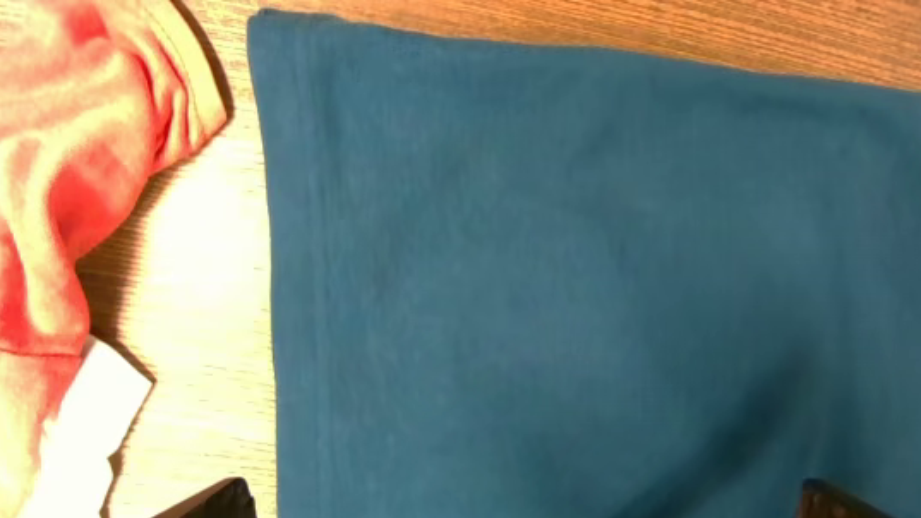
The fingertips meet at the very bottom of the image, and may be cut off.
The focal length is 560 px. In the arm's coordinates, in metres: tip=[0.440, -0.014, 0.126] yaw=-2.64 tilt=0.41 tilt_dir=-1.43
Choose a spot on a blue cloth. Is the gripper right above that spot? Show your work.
Blue cloth: at (671, 283)
Going straight down, the gripper lands at: (476, 365)
Gap right in the image ≈ 0.084 m
Gap up in the image ≈ 0.034 m
Image right, in the arm's axes = (cos(yaw), sin(yaw)) = (cos(-2.64), sin(-2.64)) = (-0.877, -0.481)
Image up, in the arm's axes = (-sin(yaw), cos(yaw)) = (0.481, -0.877)
Move = gap right · image right + gap up · image up = 0.084 · (-0.877, -0.481) + 0.034 · (0.481, -0.877) = (-0.057, -0.070) m
New position = tip + move = (0.440, -0.014) + (-0.057, -0.070) = (0.383, -0.084) m
Distance to move = √((-0.057)² + (-0.070)²) = 0.090 m
Lined up (within 0.02 m)? 0.090 ≥ 0.02, so no
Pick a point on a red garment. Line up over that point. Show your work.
Red garment: at (100, 95)
Going straight down, the gripper lands at: (476, 365)
Gap right in the image ≈ -0.126 m
Gap up in the image ≈ 0.095 m
Image right, in the arm's axes = (cos(yaw), sin(yaw)) = (cos(-2.64), sin(-2.64)) = (-0.877, -0.481)
Image up, in the arm's axes = (-sin(yaw), cos(yaw)) = (0.481, -0.877)
Move = gap right · image right + gap up · image up = -0.126 · (-0.877, -0.481) + 0.095 · (0.481, -0.877) = (0.156, -0.023) m
New position = tip + move = (0.440, -0.014) + (0.156, -0.023) = (0.596, -0.037) m
Distance to move = √(0.156² + (-0.023)²) = 0.158 m
Lined up before moving (within 0.02 m)? 0.158 ≥ 0.02, so no
